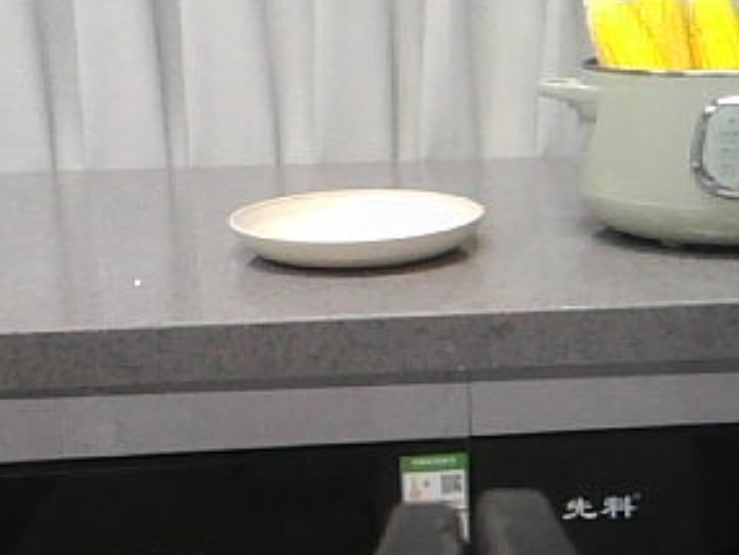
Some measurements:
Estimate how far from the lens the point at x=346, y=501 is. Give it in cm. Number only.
84.2
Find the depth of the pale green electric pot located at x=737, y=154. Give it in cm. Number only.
87.2
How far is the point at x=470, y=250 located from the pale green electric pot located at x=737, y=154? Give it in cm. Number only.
21.1
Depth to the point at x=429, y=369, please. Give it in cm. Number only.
81.4
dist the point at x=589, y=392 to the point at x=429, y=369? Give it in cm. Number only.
10.6
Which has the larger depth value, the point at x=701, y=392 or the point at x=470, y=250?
point at x=470, y=250
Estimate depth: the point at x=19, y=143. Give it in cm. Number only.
141.3
